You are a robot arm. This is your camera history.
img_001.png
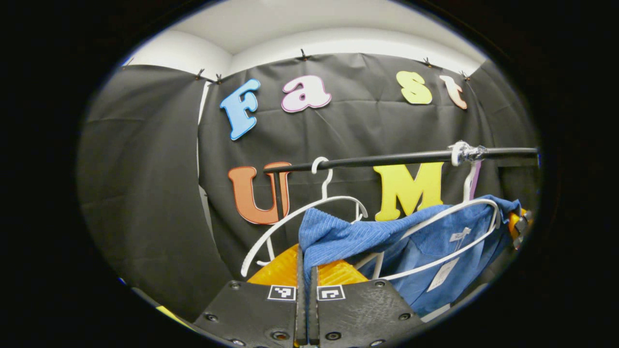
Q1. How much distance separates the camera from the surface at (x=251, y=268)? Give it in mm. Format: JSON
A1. {"answer_mm": 631}

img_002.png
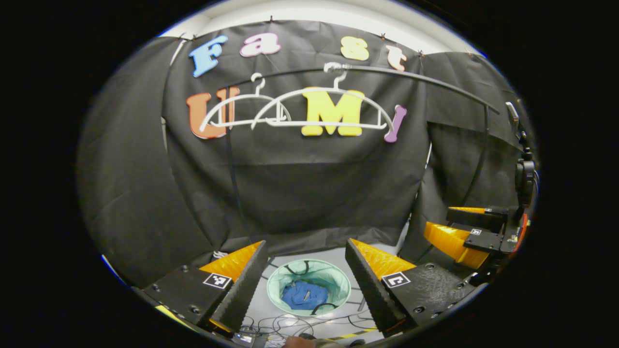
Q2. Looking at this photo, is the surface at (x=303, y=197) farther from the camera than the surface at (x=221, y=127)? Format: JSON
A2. {"answer": true}

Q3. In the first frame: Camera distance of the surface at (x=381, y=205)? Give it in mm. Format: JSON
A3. {"answer_mm": 529}

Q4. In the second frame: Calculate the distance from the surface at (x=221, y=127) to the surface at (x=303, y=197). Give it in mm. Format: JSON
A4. {"answer_mm": 638}

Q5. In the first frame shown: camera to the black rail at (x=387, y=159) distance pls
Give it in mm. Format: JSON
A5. {"answer_mm": 198}

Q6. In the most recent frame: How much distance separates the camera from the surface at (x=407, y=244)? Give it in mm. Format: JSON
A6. {"answer_mm": 1078}

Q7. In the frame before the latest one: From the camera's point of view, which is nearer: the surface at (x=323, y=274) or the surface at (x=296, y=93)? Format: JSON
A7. {"answer": "surface at (x=323, y=274)"}

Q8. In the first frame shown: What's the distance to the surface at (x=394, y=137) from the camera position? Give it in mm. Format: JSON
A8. {"answer_mm": 506}

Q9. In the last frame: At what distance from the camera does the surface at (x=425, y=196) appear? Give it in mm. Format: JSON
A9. {"answer_mm": 884}

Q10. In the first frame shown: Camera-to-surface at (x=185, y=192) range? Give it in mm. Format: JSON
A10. {"answer_mm": 506}

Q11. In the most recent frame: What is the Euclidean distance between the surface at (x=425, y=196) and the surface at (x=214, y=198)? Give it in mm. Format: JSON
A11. {"answer_mm": 1420}

